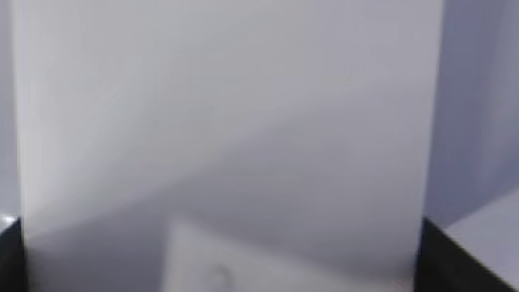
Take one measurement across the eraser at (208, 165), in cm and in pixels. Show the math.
Real span ≈ 6.0 cm
Endpoints: (20, 165), (426, 165)
Span in the image = 426 - 20 = 406 px
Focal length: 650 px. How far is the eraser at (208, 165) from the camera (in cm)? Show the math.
Depth = focal length × real span / span in the image = 650 × 6.0 / 406 = 9.6 cm
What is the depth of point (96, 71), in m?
0.093
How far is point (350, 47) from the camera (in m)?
0.092
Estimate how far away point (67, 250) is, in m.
0.100
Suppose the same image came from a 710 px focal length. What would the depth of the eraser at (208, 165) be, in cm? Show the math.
Depth = focal length × real span / span in the image = 710 × 6.0 / 406 = 10.5 cm
